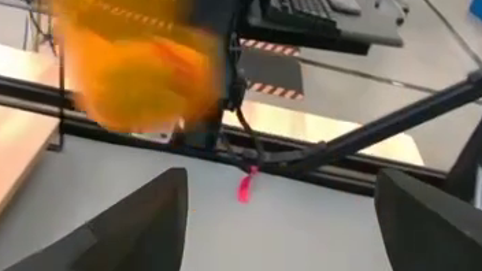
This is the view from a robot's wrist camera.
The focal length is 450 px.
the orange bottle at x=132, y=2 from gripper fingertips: 2.2 inches
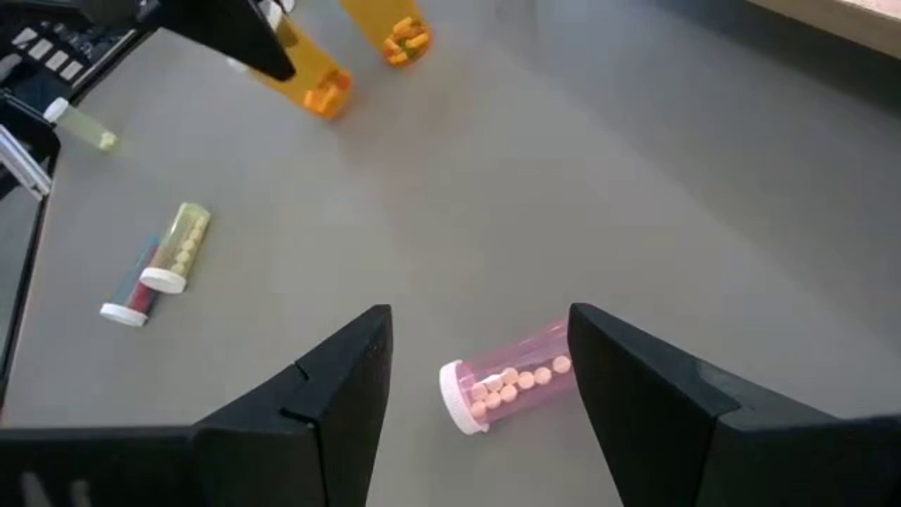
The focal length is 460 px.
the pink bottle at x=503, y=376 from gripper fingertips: 2.7 inches
